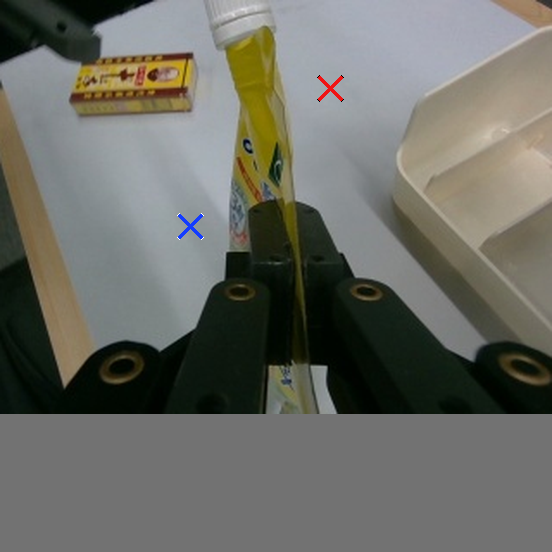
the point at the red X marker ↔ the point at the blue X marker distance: 19 centimeters
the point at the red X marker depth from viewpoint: 37 centimeters
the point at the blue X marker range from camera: 31 centimeters
